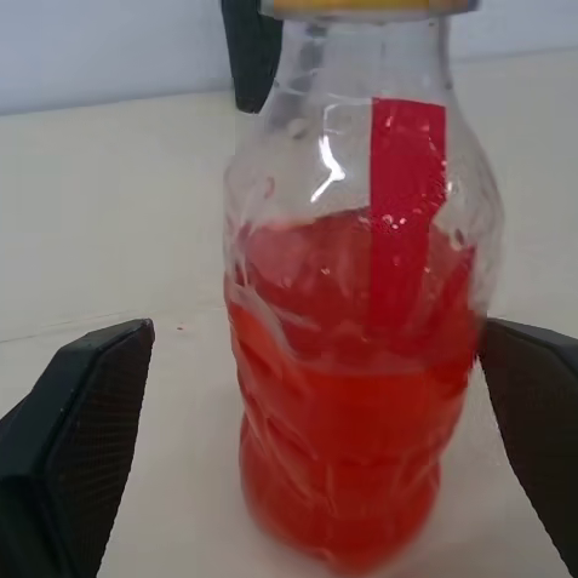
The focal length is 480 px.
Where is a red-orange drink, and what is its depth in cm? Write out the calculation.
Position in the image: (368, 463)
Edge pixels: (244, 399), (465, 383)
Size in the image = √((465 − 244)² + (399 − 383)²) = 222 px
True size ≈ 4.9 cm
Depth = focal length × true size / size in the image = 480 × 4.9 / 222 = 10.6 cm
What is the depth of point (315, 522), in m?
0.119
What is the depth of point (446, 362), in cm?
9.1
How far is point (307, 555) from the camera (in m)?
0.130
